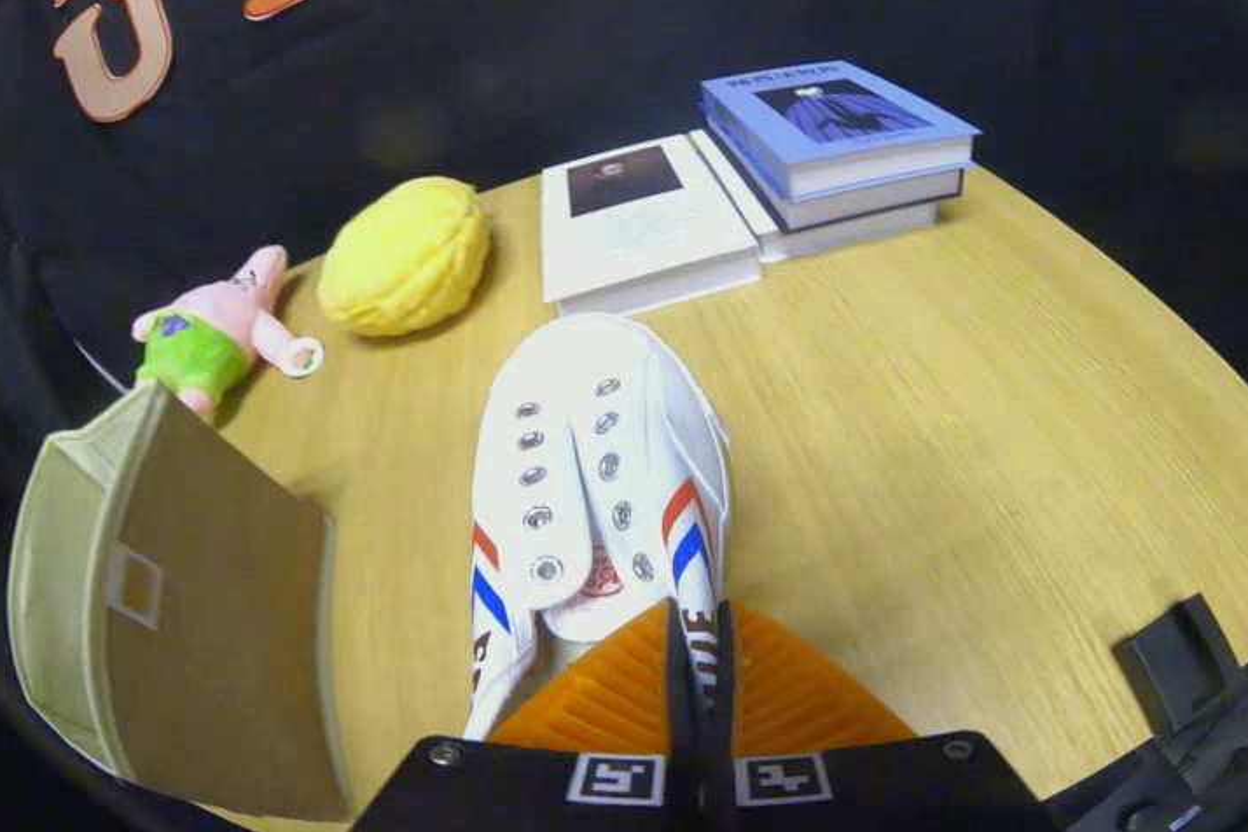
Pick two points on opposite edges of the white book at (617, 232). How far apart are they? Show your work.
Actual size ≈ 16.3 cm
Edges: (542, 253), (731, 203)
Apparent size = √((731 − 542)² + (253 − 203)²) = 196 px
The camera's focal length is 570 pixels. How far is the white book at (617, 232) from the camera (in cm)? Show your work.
Distance from the camera = focal length × actual size / apparent size = 570 × 16.3 / 196 = 47.4 cm
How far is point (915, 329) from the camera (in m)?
0.366
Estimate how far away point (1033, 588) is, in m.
0.226
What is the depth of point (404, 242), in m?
0.398
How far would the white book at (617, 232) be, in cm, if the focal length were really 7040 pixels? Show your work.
Distance from the camera = focal length × actual size / apparent size = 7040 × 16.3 / 196 = 585.5 cm
